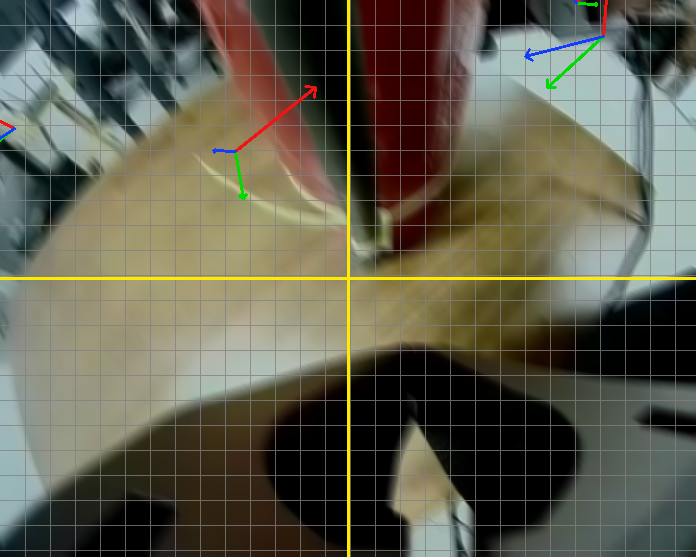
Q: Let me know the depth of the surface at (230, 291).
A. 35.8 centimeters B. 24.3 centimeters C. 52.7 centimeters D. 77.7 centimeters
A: B
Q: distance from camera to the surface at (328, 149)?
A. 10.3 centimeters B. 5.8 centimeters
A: B
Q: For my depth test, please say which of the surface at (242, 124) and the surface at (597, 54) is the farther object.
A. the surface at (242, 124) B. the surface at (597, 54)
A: B
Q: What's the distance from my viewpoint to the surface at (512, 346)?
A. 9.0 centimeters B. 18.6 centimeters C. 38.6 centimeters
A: B
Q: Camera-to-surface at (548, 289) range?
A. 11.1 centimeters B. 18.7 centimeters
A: B
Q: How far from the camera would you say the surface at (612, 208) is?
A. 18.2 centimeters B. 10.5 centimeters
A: A
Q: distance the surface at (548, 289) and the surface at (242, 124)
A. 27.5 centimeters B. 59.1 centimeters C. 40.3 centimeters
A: C
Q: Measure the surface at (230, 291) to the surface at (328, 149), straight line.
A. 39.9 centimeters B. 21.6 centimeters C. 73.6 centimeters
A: B
